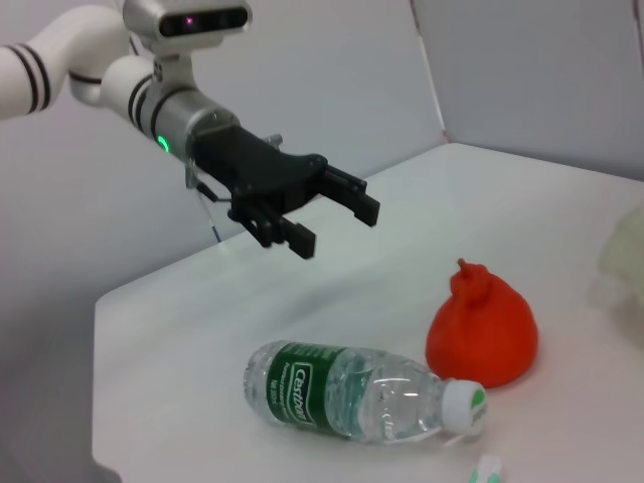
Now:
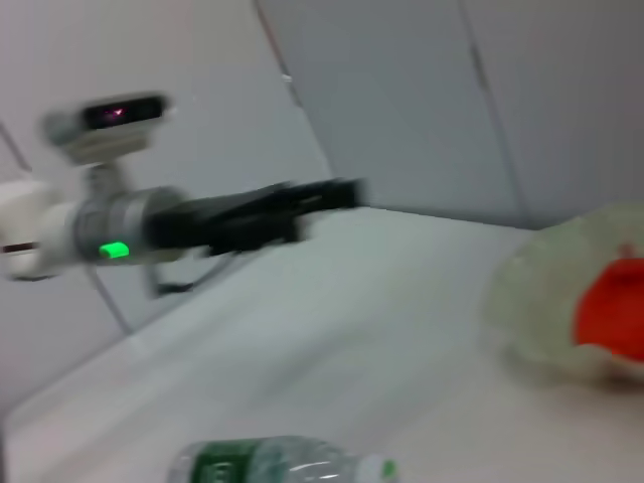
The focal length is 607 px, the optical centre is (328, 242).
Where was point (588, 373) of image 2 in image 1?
out of view
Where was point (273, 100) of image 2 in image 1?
[390, 20]
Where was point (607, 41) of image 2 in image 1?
out of view
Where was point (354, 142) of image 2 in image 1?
[472, 73]
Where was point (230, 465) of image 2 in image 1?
[311, 366]
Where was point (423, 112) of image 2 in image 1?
[558, 42]
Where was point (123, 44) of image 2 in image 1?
out of view
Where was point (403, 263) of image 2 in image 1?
[507, 205]
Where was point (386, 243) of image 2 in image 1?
[491, 183]
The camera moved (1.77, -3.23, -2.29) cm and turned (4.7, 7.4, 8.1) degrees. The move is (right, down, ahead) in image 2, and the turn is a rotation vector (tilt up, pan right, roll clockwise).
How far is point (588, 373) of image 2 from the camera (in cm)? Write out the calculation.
In image 1: out of view, so can't triangulate
Depth: about 43.5 cm
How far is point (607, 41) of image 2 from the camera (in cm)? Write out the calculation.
In image 1: out of view, so can't triangulate
Depth: about 51.5 cm
